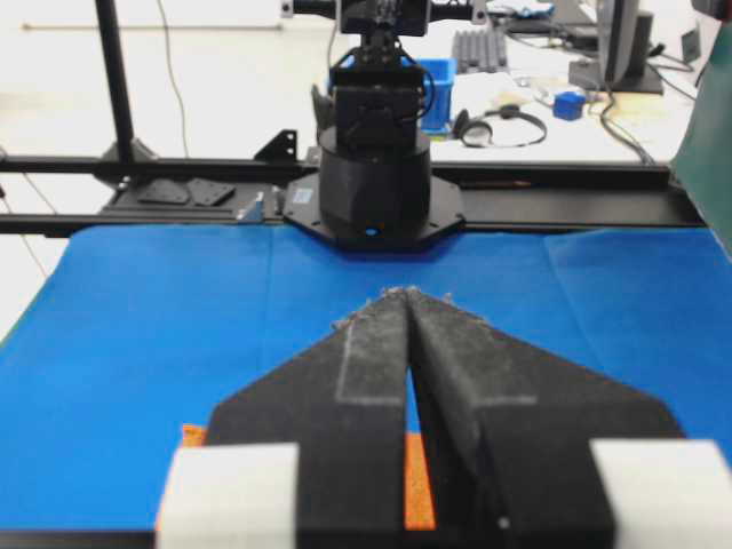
Ranking the spot at (698, 358) and the spot at (17, 164) by distance from the camera, which comes out farther? Use a full sentence.
Of the two, the spot at (698, 358) and the spot at (17, 164), the farther is the spot at (17, 164).
Ranking the spot at (168, 309) and the spot at (316, 221) by distance from the camera, which comes out farther? Use a full sentence.
Of the two, the spot at (168, 309) and the spot at (316, 221), the farther is the spot at (316, 221).
Give an estimate of the distance between the spot at (316, 221) and the spot at (520, 292). Use a full sentence.
The vector from the spot at (316, 221) to the spot at (520, 292) has a length of 22 centimeters.
How much distance separates the camera from the spot at (520, 292)? Use a full sentence.
The range from the camera to the spot at (520, 292) is 71 centimeters.
What's the straight distance from the spot at (698, 358) over to the spot at (168, 309)? Use a full sentence.
A string stretched from the spot at (698, 358) to the spot at (168, 309) would measure 46 centimeters.
Checking: how far is the spot at (332, 165) from my camera right now? Use a full sentence.
Seen from the camera, the spot at (332, 165) lies at a depth of 73 centimeters.
What depth would a depth sensor at the camera report for the spot at (399, 78)? Use a full sentence.
The spot at (399, 78) appears at a camera distance of 66 centimeters.
